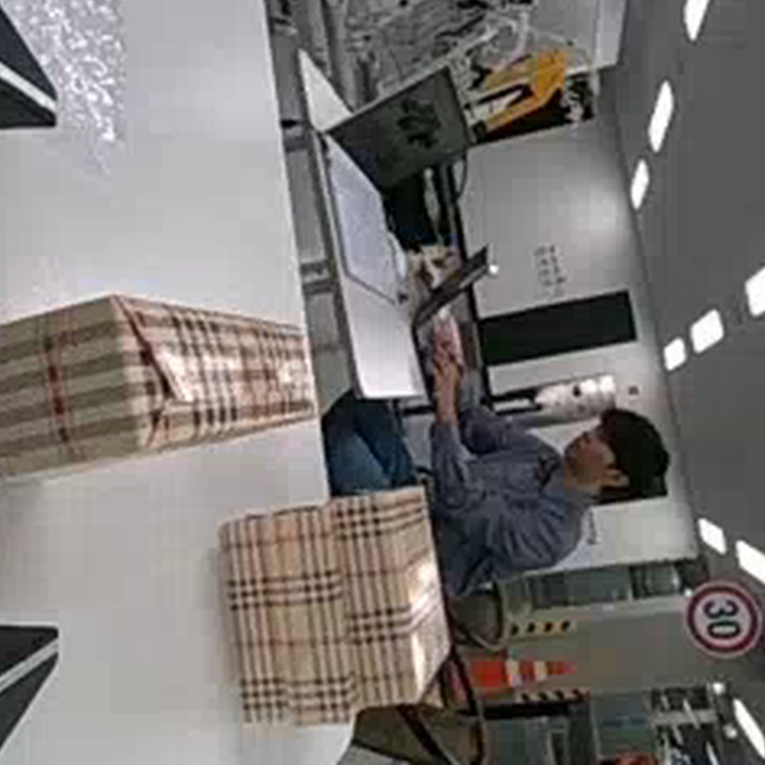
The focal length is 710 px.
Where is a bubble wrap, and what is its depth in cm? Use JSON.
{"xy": [76, 37], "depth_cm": 28.0}
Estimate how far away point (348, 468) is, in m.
1.697
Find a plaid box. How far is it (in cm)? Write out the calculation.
Pixel: (118, 377)
Edge pixels: (36, 314), (66, 467)
Apparent size = sqrt((66 - 36)^2 + (467 - 314)^2) = 156 px
Actual size ≈ 3.0 cm
Depth = focal length * actual size / apparent size = 710 * 3.0 / 156 = 13.7 cm
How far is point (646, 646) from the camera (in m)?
6.614
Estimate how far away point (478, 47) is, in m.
4.967
